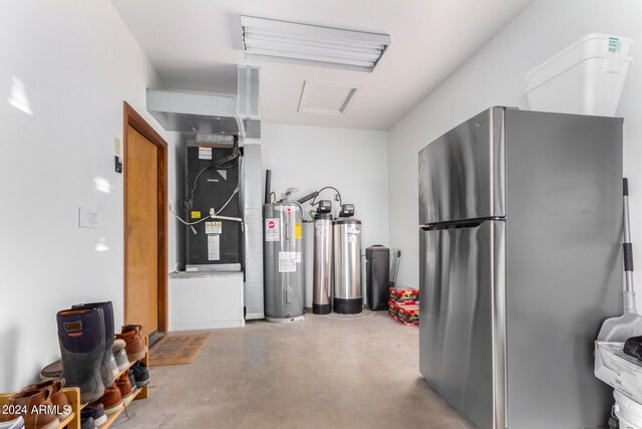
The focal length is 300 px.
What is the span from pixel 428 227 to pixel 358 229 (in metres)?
2.01

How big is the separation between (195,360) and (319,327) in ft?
4.60

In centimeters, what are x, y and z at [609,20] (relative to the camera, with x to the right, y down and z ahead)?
(159, -107, 165)

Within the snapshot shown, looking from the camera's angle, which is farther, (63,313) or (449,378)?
(449,378)

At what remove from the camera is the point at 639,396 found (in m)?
1.16

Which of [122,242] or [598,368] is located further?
[122,242]

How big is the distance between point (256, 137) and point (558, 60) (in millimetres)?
2797

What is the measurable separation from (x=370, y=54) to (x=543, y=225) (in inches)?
77.6

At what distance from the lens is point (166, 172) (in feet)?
10.6

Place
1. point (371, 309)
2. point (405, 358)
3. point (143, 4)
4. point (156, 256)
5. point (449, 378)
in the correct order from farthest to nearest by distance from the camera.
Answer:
1. point (371, 309)
2. point (156, 256)
3. point (405, 358)
4. point (143, 4)
5. point (449, 378)

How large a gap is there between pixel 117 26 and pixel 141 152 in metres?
1.04

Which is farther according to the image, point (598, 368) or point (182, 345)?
point (182, 345)

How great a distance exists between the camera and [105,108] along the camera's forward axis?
2010 mm

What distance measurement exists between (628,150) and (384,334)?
2.47 m

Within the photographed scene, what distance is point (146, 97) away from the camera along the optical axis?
9.08 feet

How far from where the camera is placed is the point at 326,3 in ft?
6.91

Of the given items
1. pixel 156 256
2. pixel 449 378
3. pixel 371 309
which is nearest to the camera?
pixel 449 378

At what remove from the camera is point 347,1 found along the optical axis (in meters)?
2.09

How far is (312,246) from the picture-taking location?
4484 millimetres

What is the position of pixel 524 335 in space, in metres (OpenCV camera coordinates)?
(0.98, 0.58, 1.44)

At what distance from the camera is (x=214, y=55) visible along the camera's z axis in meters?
2.77

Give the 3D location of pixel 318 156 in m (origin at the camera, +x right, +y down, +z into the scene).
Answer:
(-0.04, -0.88, 4.56)

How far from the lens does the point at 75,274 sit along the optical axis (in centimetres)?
166
